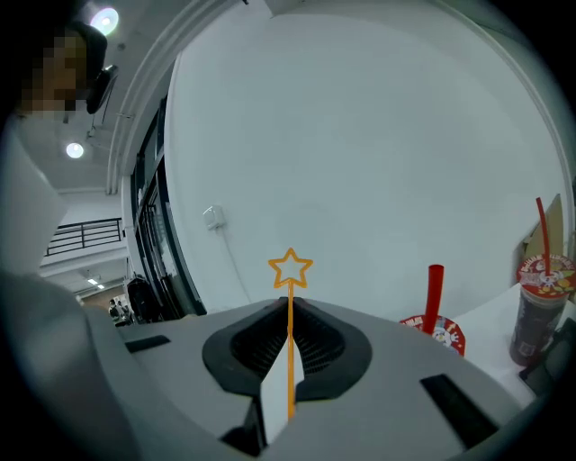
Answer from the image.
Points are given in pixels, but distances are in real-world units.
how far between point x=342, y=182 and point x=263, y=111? approximately 40.3cm
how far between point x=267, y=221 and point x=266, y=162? approximately 19.9cm
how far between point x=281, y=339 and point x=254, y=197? approximately 44.0cm
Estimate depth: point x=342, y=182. approximately 34.1cm
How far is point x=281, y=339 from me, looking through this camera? approximately 9.3cm
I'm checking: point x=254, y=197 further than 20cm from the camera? yes
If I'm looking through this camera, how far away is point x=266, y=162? approximately 42.5cm
